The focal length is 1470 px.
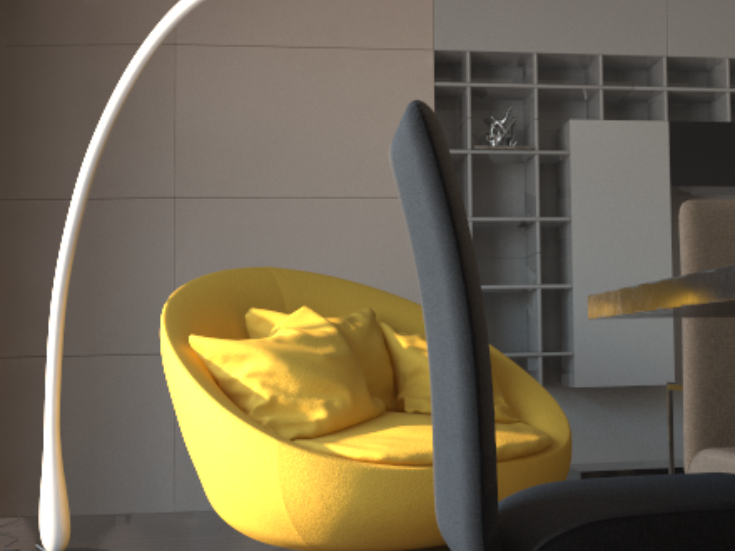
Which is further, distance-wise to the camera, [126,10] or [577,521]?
[126,10]

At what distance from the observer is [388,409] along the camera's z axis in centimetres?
535

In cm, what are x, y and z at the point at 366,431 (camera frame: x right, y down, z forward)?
(0, 50, 482)

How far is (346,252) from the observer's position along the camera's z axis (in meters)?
6.90

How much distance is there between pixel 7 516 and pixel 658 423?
302 centimetres

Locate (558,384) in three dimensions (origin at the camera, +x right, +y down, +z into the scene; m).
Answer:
(0.94, 0.54, 7.27)

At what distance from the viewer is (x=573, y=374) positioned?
6937 mm

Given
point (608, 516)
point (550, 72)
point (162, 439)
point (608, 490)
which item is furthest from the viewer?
point (550, 72)

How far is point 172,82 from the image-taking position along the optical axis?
691 centimetres

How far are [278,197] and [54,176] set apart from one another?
1007 millimetres

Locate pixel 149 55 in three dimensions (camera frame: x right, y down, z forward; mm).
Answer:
(-639, -662, 4620)

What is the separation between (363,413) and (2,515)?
2588 millimetres

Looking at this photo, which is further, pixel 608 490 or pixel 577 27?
pixel 577 27

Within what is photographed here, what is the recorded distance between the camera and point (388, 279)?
6901 millimetres

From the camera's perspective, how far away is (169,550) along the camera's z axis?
548 cm

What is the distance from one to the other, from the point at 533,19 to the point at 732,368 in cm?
447

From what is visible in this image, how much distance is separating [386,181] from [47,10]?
168cm

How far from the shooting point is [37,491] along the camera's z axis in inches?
271

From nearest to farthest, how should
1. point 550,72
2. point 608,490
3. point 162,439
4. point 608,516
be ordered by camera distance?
point 608,516 → point 608,490 → point 162,439 → point 550,72

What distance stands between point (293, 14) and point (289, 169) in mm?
722

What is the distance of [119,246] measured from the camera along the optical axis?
22.6 feet

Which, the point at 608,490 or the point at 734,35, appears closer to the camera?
the point at 608,490

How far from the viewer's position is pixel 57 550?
16.2 ft
